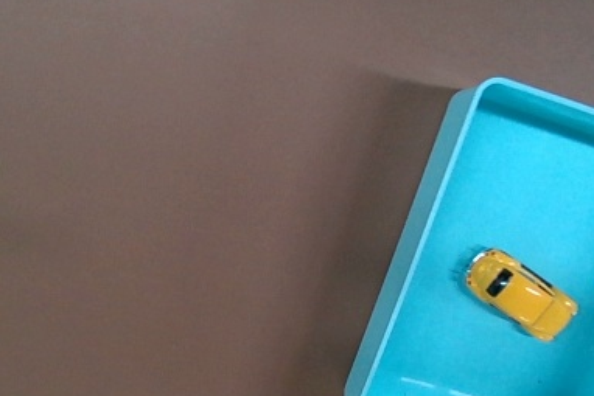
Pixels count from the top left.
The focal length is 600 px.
Compared to 80 mm, is the yellow car at (499, 280) wider?
Options: No | Yes
No
How much does the yellow car at (499, 280) measure along its longest side?
Options: 100 mm | 172 mm
100 mm
In this picture, how far from the camera is the yellow car at (499, 280)?
Options: 993 mm | 140 mm | 268 mm | 516 mm
516 mm
